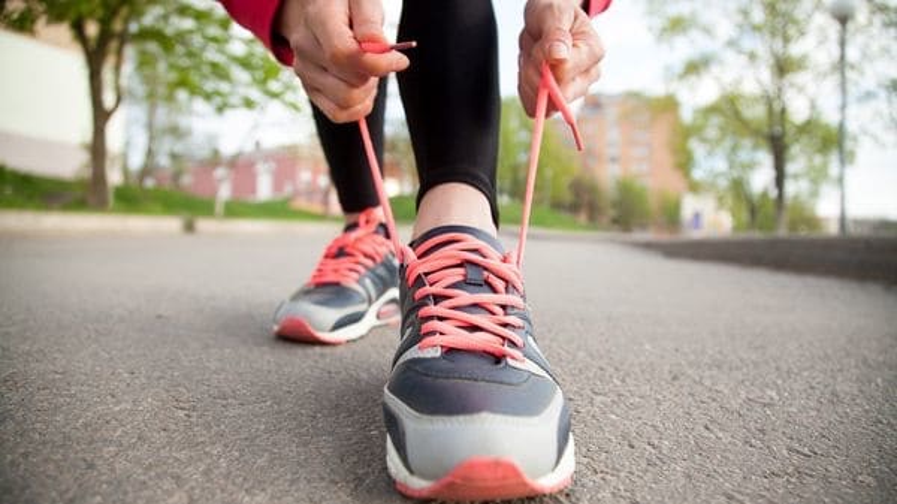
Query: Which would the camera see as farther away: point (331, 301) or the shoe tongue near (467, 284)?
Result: Point (331, 301).
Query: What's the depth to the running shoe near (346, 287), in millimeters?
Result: 595 mm.
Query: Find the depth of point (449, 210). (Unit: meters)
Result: 0.444 m.
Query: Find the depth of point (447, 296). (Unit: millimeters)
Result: 403 mm.
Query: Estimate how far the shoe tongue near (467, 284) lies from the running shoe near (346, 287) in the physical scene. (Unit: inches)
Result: 8.4 in.
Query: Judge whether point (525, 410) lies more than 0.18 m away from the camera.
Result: Yes.
